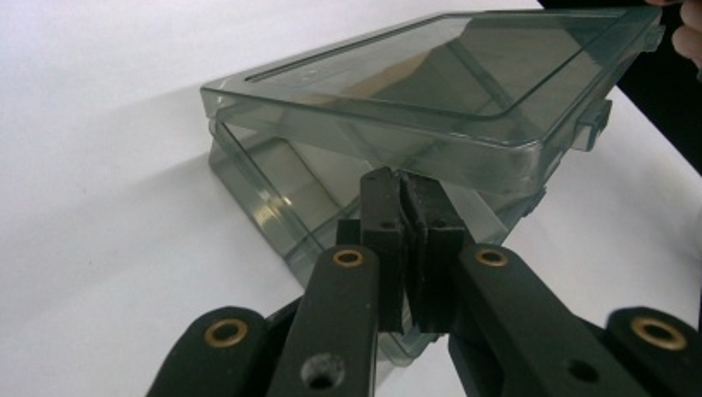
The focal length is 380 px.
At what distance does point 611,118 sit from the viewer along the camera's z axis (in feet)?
1.41

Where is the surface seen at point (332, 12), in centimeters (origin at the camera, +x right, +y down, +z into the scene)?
(-1.5, -14.4, 28.9)

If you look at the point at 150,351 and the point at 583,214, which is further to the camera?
the point at 583,214

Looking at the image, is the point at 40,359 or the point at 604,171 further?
the point at 604,171

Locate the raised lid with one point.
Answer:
(440, 83)

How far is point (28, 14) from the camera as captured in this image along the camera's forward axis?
0.18m

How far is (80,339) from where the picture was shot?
13.9 centimetres

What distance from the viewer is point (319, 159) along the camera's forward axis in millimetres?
212

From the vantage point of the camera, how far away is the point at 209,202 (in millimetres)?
183

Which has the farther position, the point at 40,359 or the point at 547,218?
the point at 547,218

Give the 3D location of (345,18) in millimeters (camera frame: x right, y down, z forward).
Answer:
(-4, -143, 295)

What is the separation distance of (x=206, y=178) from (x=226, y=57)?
0.08 metres

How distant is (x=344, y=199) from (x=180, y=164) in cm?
8.6

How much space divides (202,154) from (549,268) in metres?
0.25

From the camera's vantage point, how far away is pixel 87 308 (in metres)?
0.14

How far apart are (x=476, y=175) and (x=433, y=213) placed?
0.01 metres

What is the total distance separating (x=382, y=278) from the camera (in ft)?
0.26

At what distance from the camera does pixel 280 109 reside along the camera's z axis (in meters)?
0.13
